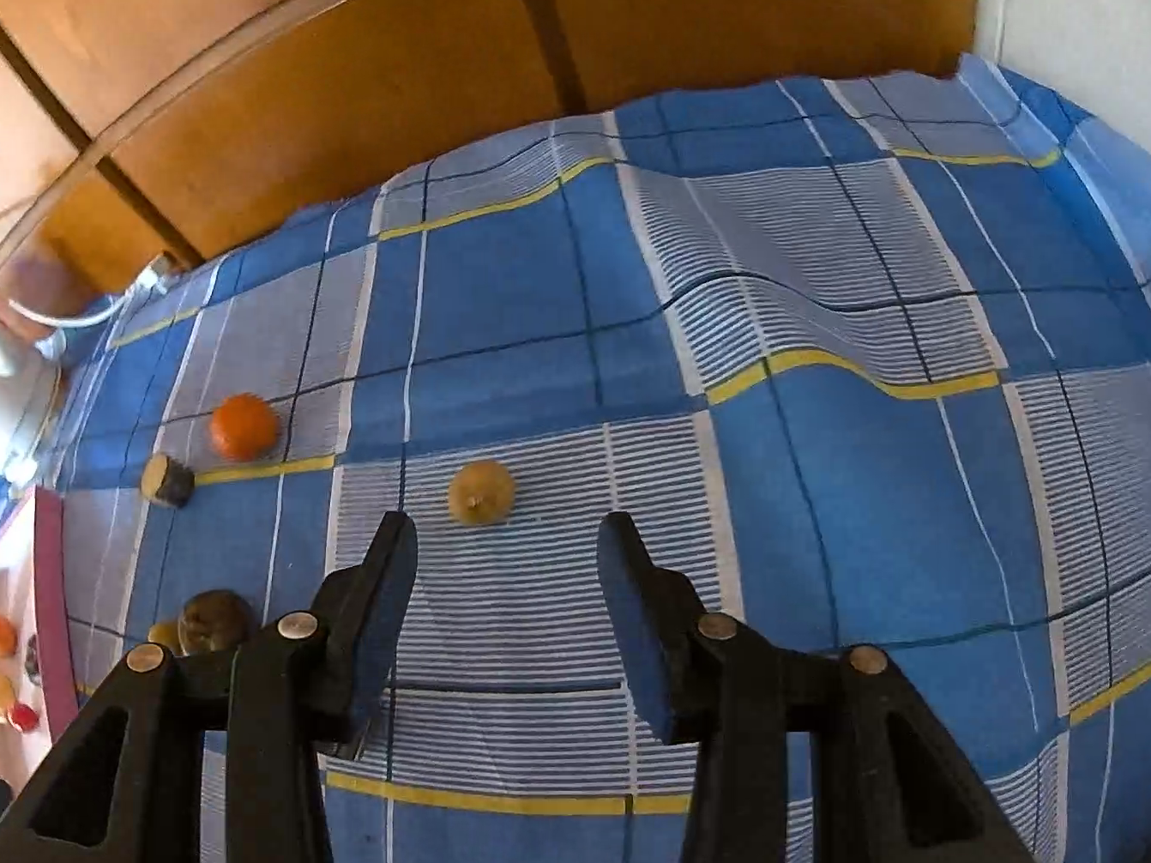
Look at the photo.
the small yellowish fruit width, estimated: 1 inch
